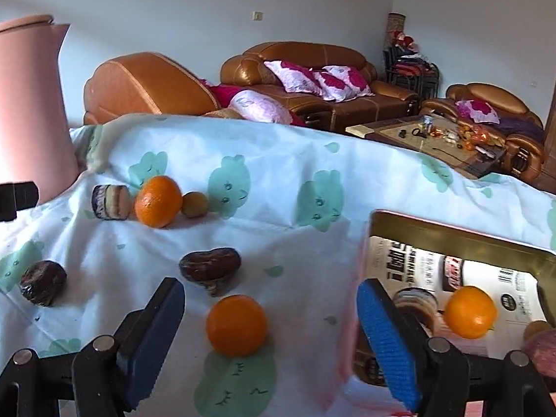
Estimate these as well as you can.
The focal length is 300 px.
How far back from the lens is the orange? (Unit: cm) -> about 15.4 cm
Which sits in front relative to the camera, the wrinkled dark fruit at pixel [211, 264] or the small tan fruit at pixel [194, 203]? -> the wrinkled dark fruit
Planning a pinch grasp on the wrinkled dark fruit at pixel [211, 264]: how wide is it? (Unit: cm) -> about 3.1 cm
